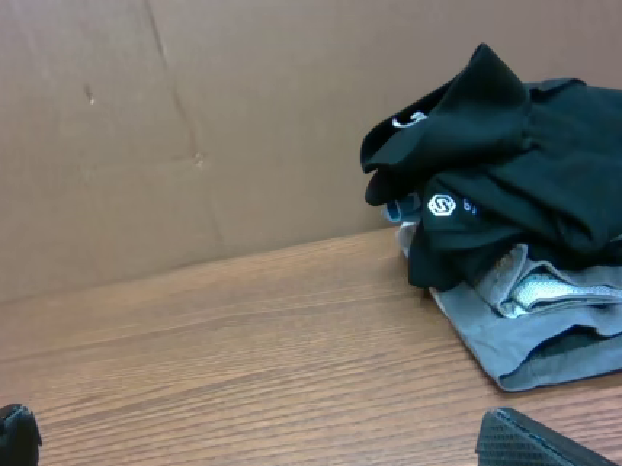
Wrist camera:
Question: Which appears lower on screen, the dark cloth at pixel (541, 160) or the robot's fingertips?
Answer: The robot's fingertips

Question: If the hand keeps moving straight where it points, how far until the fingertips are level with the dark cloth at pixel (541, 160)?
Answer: ~27.1 centimeters

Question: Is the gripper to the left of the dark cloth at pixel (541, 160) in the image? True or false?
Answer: True

